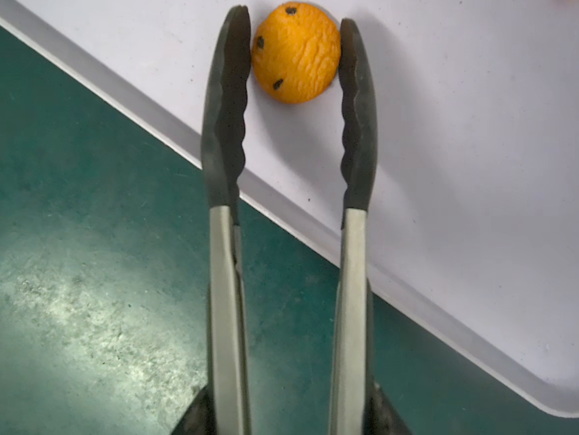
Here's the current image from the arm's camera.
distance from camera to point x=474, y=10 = 16.6 cm.
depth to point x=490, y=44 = 16.7 cm.
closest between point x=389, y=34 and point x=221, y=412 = Point x=221, y=412.
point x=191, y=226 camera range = 16.6 cm.
